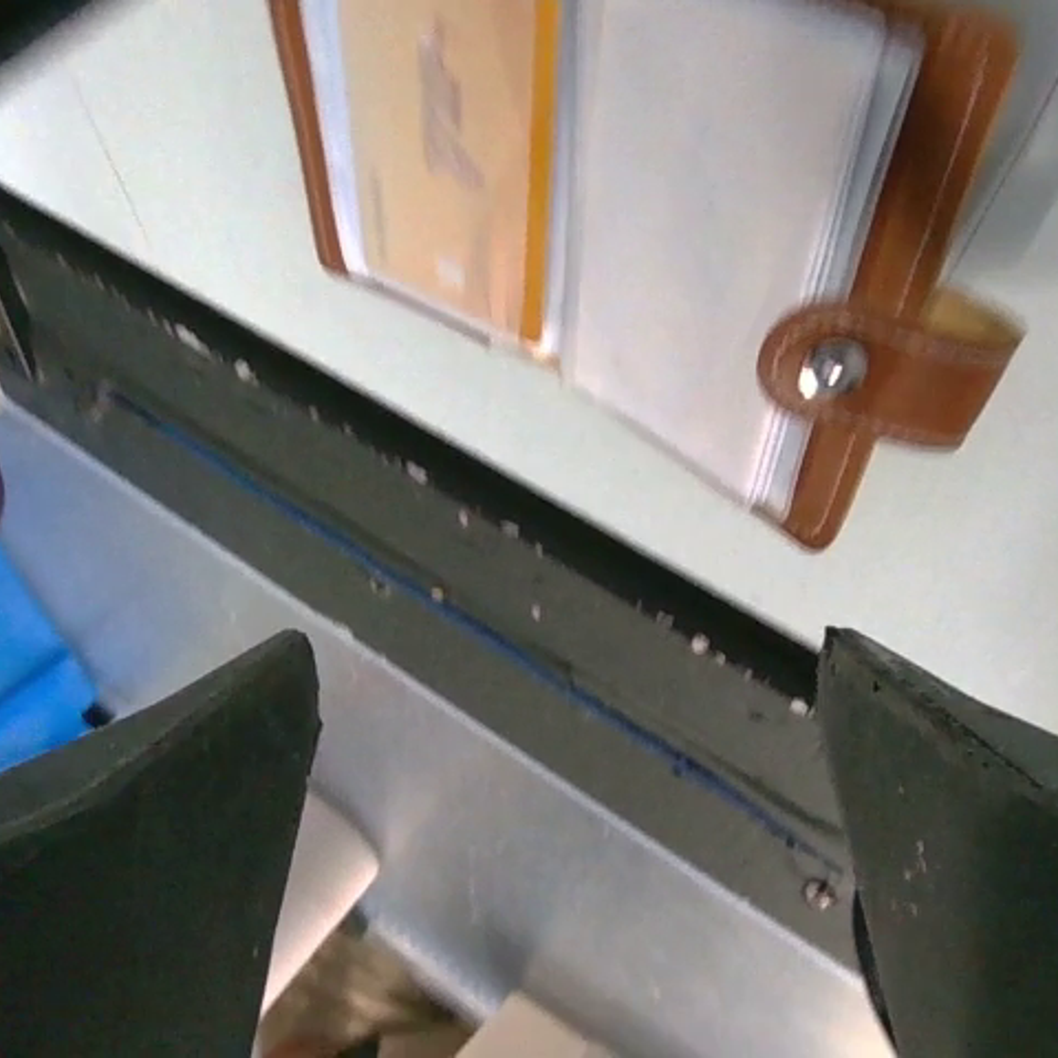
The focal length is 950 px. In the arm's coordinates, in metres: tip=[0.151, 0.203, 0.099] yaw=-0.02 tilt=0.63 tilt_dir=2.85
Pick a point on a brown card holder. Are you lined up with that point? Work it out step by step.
Brown card holder: at (929, 342)
Where the gripper would land if it went straight down: (797, 398)
Offset right in the picture ~ 0.026 m
Offset up in the picture ~ 0.031 m
Picture right, in the arm's axes = (cos(yaw), sin(yaw)) = (cos(-0.02), sin(-0.02)) = (1.000, -0.020)
Picture up, in the arm's axes = (-sin(yaw), cos(yaw)) = (0.020, 1.000)
Move = offset right * picture right + offset up * picture up = 0.026 * (1.000, -0.020) + 0.031 * (0.020, 1.000) = (0.027, 0.030) m
Goal = tip + move = (0.151, 0.203) + (0.027, 0.030) = (0.178, 0.233) m
Distance to move = sqrt(0.027**2 + 0.030**2) = 0.040 m
Lined up (within 0.02 m)? 0.040 >= 0.02, so no
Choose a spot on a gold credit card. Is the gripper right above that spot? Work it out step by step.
Gold credit card: at (448, 60)
Where the gripper would land if it went straight down: (797, 398)
Offset right in the picture ~ -0.080 m
Offset up in the picture ~ 0.057 m
Picture right, in the arm's axes = (cos(yaw), sin(yaw)) = (cos(-0.02), sin(-0.02)) = (1.000, -0.020)
Picture up, in the arm's axes = (-sin(yaw), cos(yaw)) = (0.020, 1.000)
Move = offset right * picture right + offset up * picture up = -0.080 * (1.000, -0.020) + 0.057 * (0.020, 1.000) = (-0.079, 0.059) m
Goal = tip + move = (0.151, 0.203) + (-0.079, 0.059) = (0.072, 0.262) m
Distance to move = sqrt((-0.079)**2 + 0.059**2) = 0.099 m
Lined up (within 0.02 m)? 0.099 >= 0.02, so no
